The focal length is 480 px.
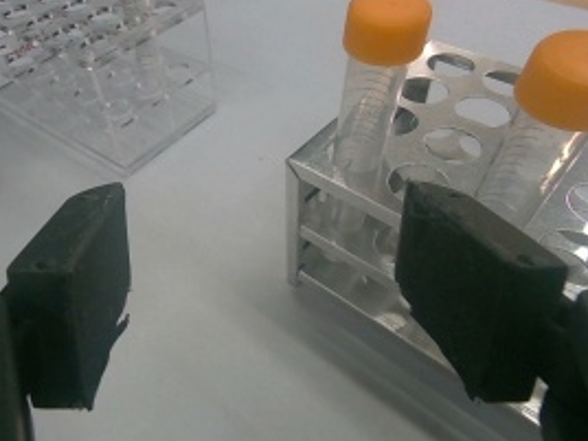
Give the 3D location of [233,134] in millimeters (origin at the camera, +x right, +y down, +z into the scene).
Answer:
(-38, -52, 290)

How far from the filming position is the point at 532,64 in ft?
0.351

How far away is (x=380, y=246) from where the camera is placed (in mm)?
178

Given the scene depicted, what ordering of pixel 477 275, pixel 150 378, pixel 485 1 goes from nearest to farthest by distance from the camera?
pixel 477 275 < pixel 150 378 < pixel 485 1

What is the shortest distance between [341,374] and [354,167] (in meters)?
0.084

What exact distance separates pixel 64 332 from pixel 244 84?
280mm

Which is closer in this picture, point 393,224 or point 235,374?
point 393,224

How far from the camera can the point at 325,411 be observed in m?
0.181

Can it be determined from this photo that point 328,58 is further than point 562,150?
Yes

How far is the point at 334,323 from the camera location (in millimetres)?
206

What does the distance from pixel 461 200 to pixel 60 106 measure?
0.280 meters

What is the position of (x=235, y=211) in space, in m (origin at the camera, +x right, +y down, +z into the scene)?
(-0.031, -0.005, 0.247)

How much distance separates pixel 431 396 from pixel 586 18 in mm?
337

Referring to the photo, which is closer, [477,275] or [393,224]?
[477,275]

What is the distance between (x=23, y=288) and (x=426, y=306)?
75 mm

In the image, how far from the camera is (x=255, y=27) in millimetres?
382

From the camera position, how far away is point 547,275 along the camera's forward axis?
0.078m

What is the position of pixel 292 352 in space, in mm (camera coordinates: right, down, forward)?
(-1, 54, 196)

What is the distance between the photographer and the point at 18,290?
2.66 inches

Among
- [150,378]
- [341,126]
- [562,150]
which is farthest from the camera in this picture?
[150,378]

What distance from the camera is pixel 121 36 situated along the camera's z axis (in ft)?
0.754

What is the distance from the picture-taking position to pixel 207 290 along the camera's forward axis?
0.702 feet

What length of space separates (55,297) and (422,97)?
0.162 m
